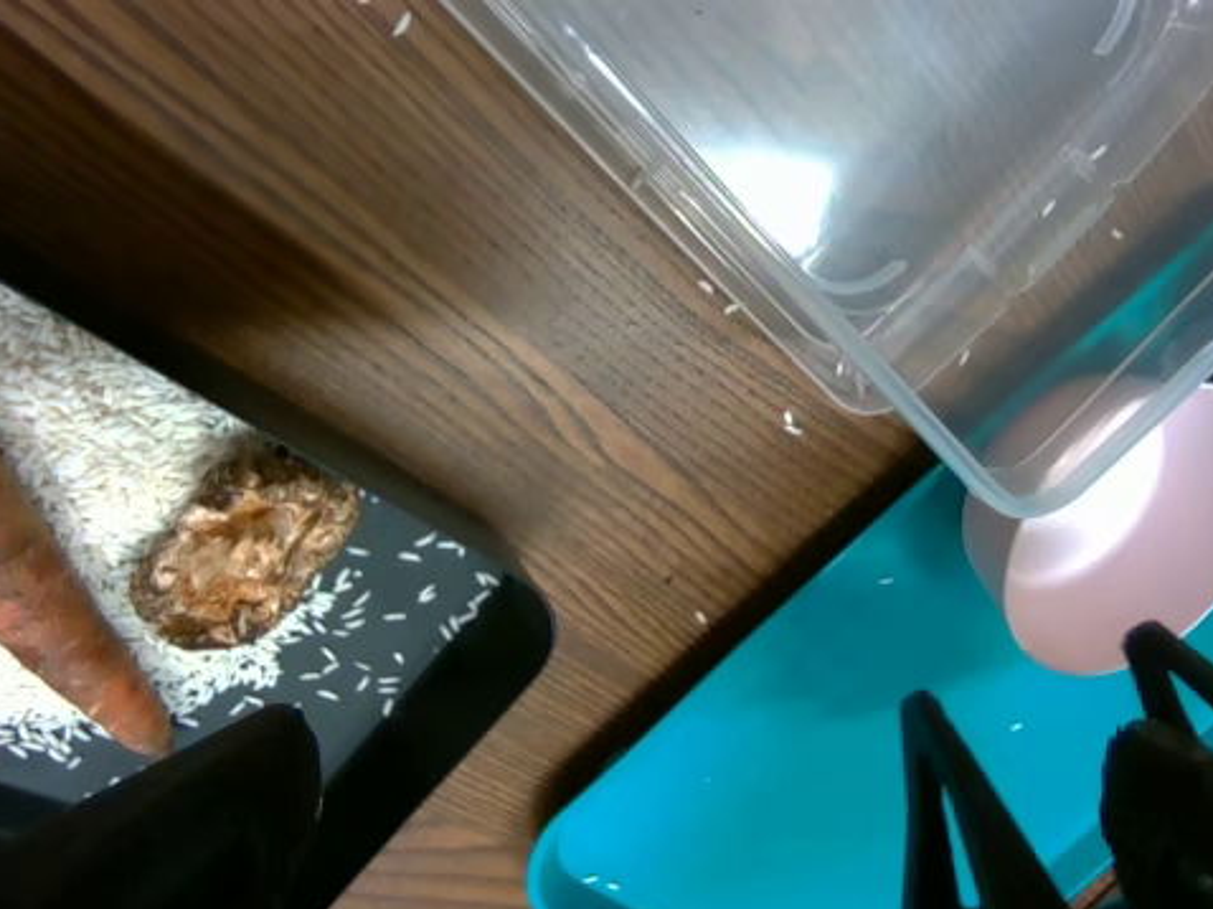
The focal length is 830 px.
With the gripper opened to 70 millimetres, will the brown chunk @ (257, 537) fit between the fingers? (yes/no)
Yes
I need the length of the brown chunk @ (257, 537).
63 millimetres
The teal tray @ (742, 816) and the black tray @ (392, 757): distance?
158 millimetres
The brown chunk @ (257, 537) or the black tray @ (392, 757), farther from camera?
The black tray
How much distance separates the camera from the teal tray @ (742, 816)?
360 millimetres
